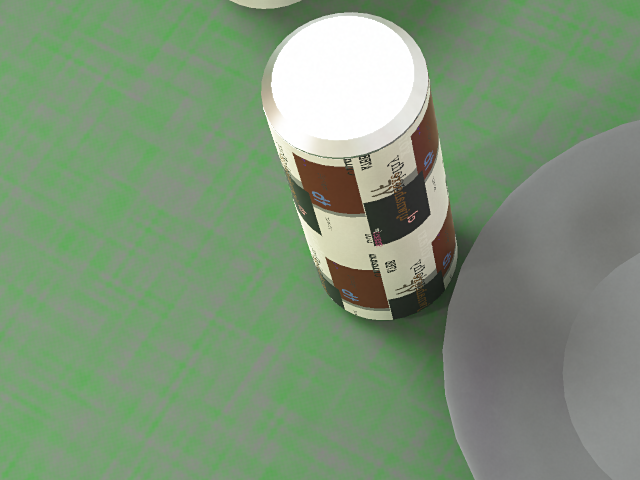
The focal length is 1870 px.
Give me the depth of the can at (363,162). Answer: 0.582 m, roughly.
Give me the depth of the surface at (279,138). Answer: 0.588 m, roughly.
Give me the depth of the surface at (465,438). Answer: 0.644 m, roughly.
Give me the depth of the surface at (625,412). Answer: 0.662 m, roughly.
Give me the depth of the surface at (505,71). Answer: 0.734 m, roughly.
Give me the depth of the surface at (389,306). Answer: 0.678 m, roughly.
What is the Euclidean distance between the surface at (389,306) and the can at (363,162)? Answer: Somewhere around 0.108 m.
